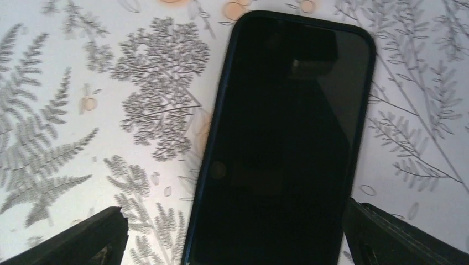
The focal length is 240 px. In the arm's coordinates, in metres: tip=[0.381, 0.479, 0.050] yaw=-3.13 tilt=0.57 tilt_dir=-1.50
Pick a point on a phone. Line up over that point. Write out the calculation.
Phone: pixel (277, 168)
Where the gripper would land: (243, 205)
Offset right in the picture ≈ 0.019 m
Offset up in the picture ≈ 0.020 m
Picture right, in the arm's axes = (cos(yaw), sin(yaw)) = (cos(-3.13), sin(-3.13)) = (-1.000, -0.012)
Picture up, in the arm's axes = (-sin(yaw), cos(yaw)) = (0.012, -1.000)
Move = offset right × picture right + offset up × picture up = 0.019 × (-1.000, -0.012) + 0.020 × (0.012, -1.000) = (-0.019, -0.020) m
New position = tip + move = (0.381, 0.479) + (-0.019, -0.020) = (0.362, 0.459) m
Length of the move = √((-0.019)² + (-0.020)²) = 0.028 m
Lined up already (within 0.02 m)? 0.028 ≥ 0.02, so no
